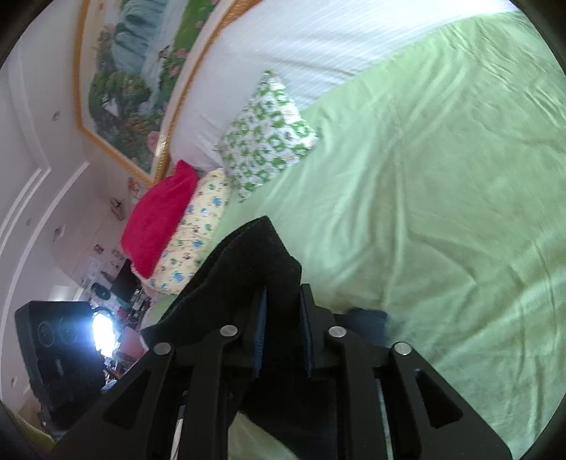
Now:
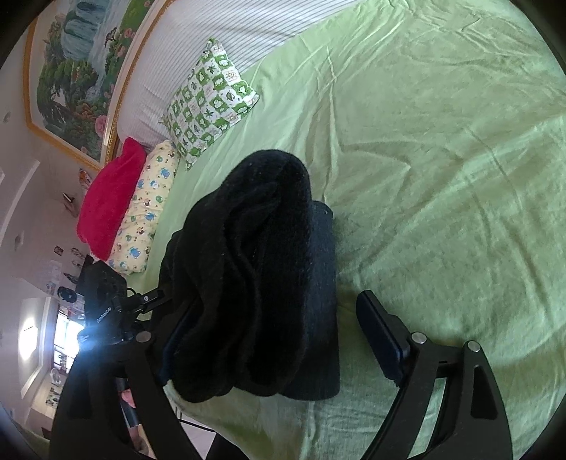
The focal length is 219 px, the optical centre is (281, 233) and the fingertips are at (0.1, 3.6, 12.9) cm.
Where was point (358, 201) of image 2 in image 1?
[419, 310]
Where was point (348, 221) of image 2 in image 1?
[405, 327]
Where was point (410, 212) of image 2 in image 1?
[463, 335]
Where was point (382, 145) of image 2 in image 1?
[451, 246]
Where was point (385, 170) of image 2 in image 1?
[450, 280]
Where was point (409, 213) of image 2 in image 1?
[462, 336]
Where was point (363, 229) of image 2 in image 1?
[417, 340]
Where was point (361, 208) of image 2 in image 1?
[420, 319]
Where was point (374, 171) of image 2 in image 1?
[439, 277]
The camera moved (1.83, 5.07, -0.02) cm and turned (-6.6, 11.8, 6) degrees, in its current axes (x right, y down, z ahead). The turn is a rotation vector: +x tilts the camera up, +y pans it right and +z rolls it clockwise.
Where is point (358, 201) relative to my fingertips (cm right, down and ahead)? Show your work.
Same point in image 1: (419, 310)
Lens distortion: too large to triangulate
Estimated depth ≈ 14.6 cm
Right of the camera ≈ 5.4 cm
Down from the camera ≈ -2.2 cm
From the fingertips = (right, down, depth) - fingertips = (5.4, -2.2, 14.6) - (0.1, 3.6, 12.9) = (5.3, -5.8, 1.7) cm
Is that point where the fingertips would close? no
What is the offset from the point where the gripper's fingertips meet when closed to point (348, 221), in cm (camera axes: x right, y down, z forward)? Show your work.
Same point in image 1: (405, 327)
Lens distortion: too large to triangulate
Estimated depth ≈ 14.6 cm
Right of the camera = (x - centre x) × depth / focal length = (348 - 281) × 14.6 / 219 = 4.5 cm
Down from the camera = (y - centre y) × depth / focal length = (221 - 233) × 14.6 / 219 = -0.8 cm
From the fingertips = (right, down, depth) - fingertips = (4.5, -0.8, 14.6) - (0.1, 3.6, 12.9) = (4.4, -4.4, 1.7) cm
Is that point where the fingertips would close? no
